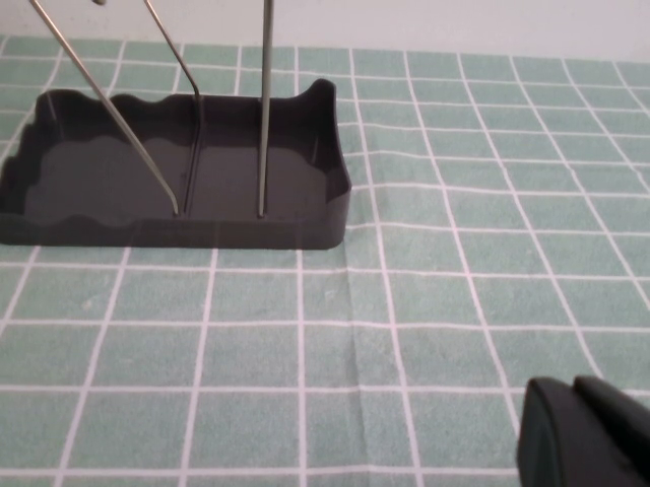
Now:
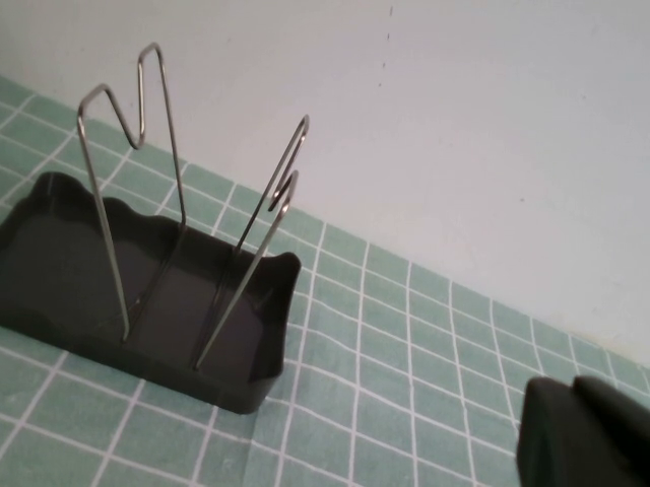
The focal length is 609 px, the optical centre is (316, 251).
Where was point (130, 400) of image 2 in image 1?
[209, 270]
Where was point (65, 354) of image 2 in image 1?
[128, 250]
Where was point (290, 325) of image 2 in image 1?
[349, 154]
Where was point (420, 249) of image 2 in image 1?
[464, 34]
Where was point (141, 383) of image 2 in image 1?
[214, 252]
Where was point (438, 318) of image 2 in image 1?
[510, 96]
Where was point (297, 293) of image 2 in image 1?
[344, 124]
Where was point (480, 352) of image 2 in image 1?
[569, 113]
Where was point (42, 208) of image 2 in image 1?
[54, 132]
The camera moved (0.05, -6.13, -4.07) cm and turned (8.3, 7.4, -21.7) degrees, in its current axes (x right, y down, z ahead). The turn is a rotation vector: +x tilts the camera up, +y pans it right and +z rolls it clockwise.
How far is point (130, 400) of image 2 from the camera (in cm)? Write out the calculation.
Same point in image 1: (209, 270)
Lens distortion: small
With the camera's turn undone = (209, 270) rotated by (-8.3, -7.4, 21.7) degrees = (109, 301)
Disparity in y = 301 − 400 = -99 px
Pixels from centre = 301 − 251 = 50 px
Depth = (focal length × move down − pixels from centre × move ahead) / disparity = (609 × (-6.13) − 50 × (-4.07)) / (-99) = (-3733.17 − (-203.5)) / (-99) = -3529.67 / (-99) = 35.7 cm
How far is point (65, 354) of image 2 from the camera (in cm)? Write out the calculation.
Same point in image 1: (128, 250)
Lens distortion: small
With the camera's turn undone = (128, 250) rotated by (-8.3, -7.4, 21.7) degrees = (37, 250)
Disparity in y = 250 − 354 = -104 px
Pixels from centre = 250 − 251 = -1 px
Depth = (focal length × move down − pixels from centre × move ahead) / disparity = (609 × (-6.13) − (-1) × (-4.07)) / (-104) = (-3733.17 − 4.07) / (-104) = -3737.24 / (-104) = 35.9 cm
